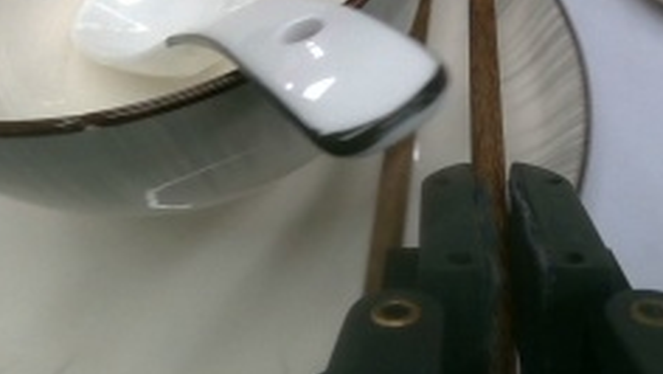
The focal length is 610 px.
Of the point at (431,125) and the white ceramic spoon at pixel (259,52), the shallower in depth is the white ceramic spoon at pixel (259,52).
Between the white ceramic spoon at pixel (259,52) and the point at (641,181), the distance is 5 inches.
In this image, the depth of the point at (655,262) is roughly 6 inches.
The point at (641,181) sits 6 inches from the camera.
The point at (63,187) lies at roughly 4 inches from the camera.
